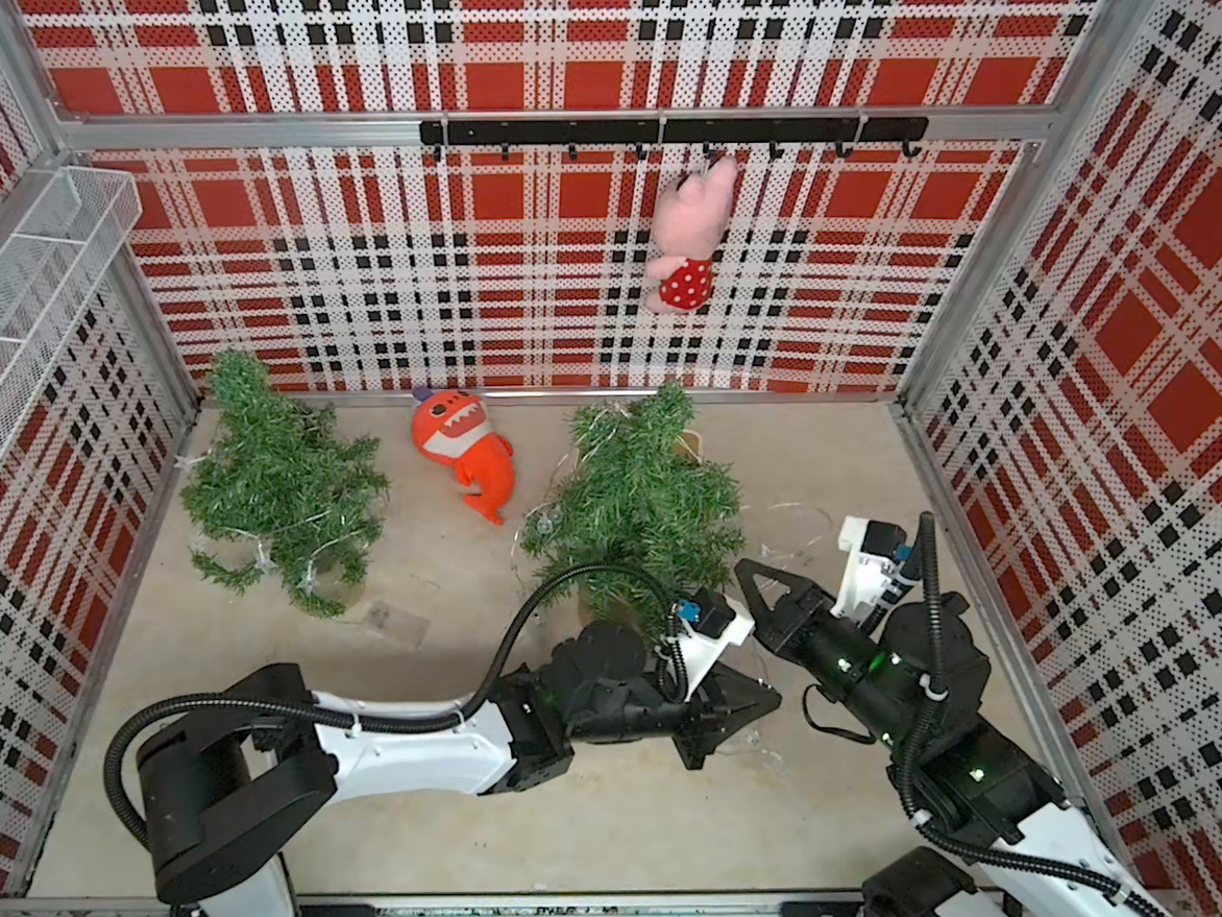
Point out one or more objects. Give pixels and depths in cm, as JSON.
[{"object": "green christmas tree wooden base", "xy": [290, 493], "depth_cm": 77.6}, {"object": "pink plush pig toy", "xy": [691, 217], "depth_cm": 94.3}, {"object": "red plush monster toy", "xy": [455, 429], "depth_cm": 108.8}]
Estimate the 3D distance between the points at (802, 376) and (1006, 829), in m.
0.856
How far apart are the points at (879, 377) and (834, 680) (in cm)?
77.5
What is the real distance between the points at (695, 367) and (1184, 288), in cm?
62.8
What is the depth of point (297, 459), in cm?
77.3
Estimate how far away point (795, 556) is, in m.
0.751
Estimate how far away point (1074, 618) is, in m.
0.921
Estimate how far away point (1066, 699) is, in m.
0.942
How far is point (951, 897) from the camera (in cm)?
64.2
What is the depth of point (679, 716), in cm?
65.5
